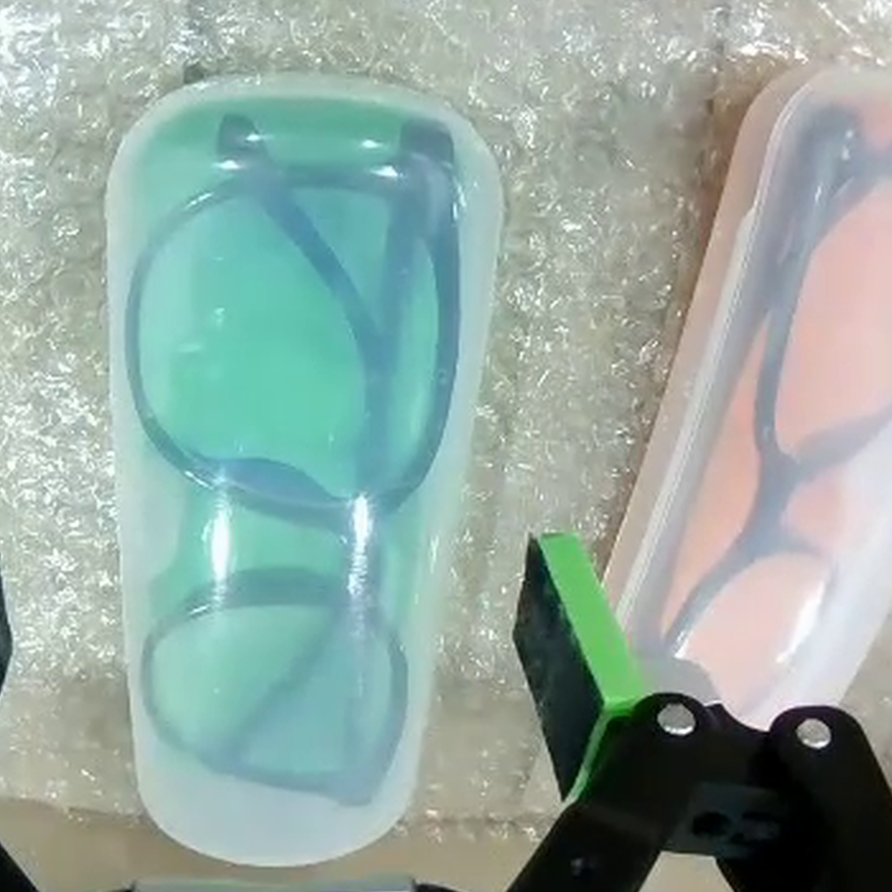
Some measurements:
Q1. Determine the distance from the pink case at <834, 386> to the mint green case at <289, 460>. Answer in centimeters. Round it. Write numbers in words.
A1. ten centimetres

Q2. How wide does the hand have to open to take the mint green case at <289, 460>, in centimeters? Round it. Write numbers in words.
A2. six centimetres

